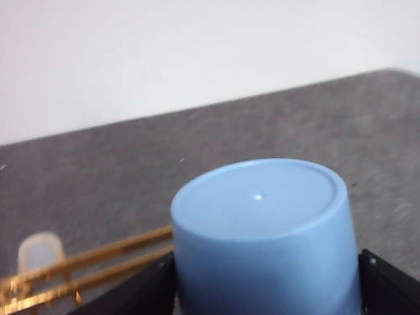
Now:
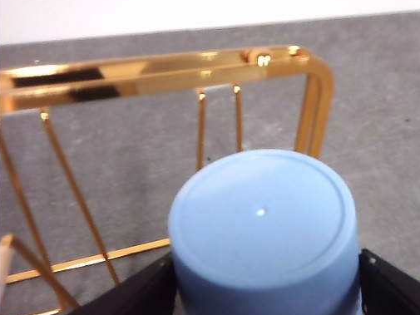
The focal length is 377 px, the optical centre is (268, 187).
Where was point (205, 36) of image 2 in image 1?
[163, 123]
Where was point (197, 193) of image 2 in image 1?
moved
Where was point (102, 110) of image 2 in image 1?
[74, 210]
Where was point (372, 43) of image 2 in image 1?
[312, 113]
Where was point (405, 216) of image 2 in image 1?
hidden
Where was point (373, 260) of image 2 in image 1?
on the gripper
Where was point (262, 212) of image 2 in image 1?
moved
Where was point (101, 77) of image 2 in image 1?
moved
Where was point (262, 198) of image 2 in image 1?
moved
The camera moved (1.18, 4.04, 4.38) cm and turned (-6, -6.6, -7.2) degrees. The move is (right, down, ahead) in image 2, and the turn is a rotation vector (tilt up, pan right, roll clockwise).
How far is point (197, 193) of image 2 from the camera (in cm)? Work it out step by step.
In image 1: it moved, so can't triangulate
Estimated depth ≈ 11.5 cm
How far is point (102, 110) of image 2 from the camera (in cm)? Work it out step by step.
In image 1: (74, 210)
Lens distortion: small
Corrected for the turn = (74, 210) rotated by (6, 6.6, 7.2) degrees = (127, 150)
Parallax in y = 150 - 110 = 40 px
Pixels from centre = 150 - 187 = -37 px
Depth = (focal length * move down - pixels from centre * move ahead) / parallax = (377 * 4.04 - (-37) * 4.38) / 40 = (1523.08 - (-162.06)) / 40 = 1685.14 / 40 = 42.1 cm
